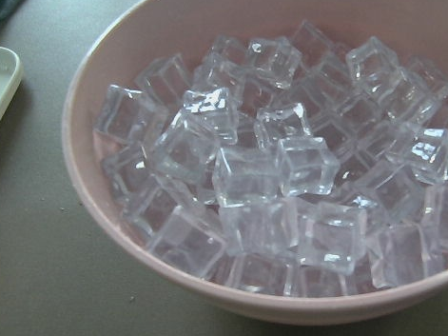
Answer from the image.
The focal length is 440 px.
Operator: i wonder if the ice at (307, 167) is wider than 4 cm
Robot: No
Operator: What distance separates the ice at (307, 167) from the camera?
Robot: It's roughly 201 mm from the lens.
